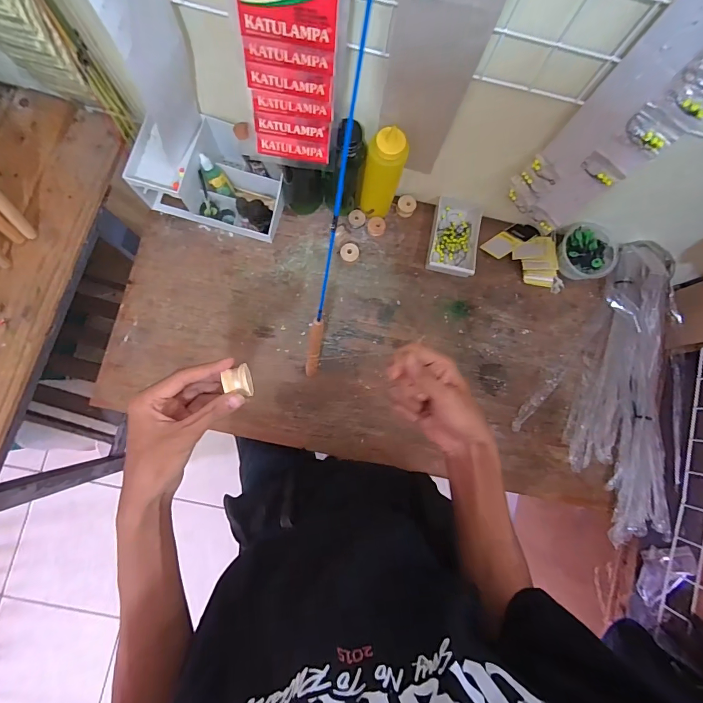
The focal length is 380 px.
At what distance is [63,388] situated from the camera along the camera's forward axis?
3.358 ft

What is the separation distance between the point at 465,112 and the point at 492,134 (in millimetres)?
54

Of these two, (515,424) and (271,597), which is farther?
(515,424)

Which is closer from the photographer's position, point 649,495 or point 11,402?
point 11,402

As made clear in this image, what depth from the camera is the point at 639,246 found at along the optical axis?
68.2 cm

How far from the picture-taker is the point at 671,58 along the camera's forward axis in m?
0.351

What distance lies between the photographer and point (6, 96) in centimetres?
61.7

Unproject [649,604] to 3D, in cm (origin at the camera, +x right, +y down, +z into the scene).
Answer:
(56.9, 48.2, 72.8)

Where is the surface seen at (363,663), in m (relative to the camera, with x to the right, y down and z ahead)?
(0.007, 0.193, 0.235)

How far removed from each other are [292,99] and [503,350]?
0.524m

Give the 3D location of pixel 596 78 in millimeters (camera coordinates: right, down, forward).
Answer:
(271, -302, 422)

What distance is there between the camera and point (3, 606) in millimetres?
1228

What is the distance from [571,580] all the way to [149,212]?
1.212 metres

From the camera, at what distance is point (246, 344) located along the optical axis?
2.206ft

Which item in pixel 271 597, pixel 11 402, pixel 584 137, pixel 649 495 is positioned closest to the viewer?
pixel 271 597

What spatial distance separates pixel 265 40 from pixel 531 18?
273mm

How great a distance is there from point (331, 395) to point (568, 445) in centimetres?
42.7

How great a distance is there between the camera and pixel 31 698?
1.243 meters

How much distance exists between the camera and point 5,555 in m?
1.238

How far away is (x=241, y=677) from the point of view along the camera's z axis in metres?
0.244

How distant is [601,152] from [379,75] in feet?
0.940

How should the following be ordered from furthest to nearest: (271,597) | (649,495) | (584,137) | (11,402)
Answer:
(649,495) → (11,402) → (584,137) → (271,597)

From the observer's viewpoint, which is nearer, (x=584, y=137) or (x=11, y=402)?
(x=584, y=137)
